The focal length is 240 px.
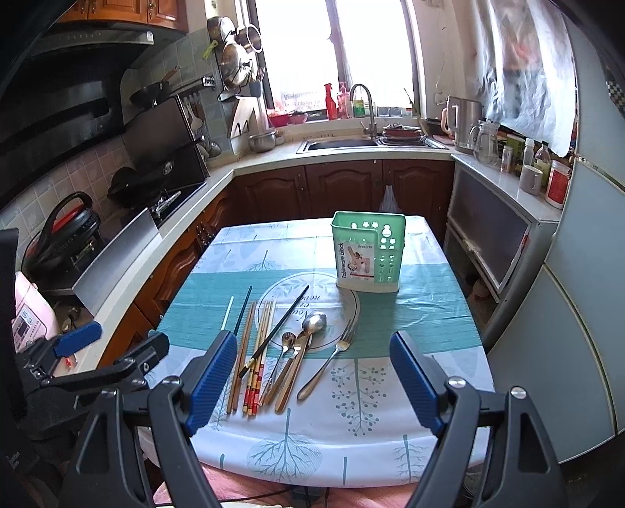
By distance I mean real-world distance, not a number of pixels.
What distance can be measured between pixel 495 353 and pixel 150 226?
4.110 feet

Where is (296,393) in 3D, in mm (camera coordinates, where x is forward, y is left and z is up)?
(318, 25, -184)

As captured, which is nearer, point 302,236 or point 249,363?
point 249,363

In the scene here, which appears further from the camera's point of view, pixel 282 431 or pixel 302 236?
pixel 302 236

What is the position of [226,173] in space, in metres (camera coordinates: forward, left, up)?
(0.971, 0.395, 0.432)

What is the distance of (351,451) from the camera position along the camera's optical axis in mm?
239

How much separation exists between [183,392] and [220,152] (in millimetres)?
1318

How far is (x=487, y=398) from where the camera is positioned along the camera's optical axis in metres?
0.06

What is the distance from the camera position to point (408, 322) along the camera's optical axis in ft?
1.27

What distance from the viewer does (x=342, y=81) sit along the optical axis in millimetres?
1204

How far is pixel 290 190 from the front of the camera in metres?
1.07

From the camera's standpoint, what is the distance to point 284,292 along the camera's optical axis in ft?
1.60

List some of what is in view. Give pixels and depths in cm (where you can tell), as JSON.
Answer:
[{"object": "large spoon", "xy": [308, 335], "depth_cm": 38.8}, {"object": "tabletop", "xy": [394, 406], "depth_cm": 28.0}, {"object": "fork", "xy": [330, 361], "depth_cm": 35.4}, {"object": "wooden chopsticks", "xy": [257, 347], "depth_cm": 38.9}, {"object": "sink", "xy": [337, 144]}, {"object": "green holder", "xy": [367, 252], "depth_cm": 40.2}]

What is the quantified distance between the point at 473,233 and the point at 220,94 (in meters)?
1.34

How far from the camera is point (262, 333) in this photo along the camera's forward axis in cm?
41.2

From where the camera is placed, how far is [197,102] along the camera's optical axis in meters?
0.91

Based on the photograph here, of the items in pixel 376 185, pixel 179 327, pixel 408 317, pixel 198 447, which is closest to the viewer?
pixel 198 447

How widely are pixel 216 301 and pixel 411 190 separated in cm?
98.9
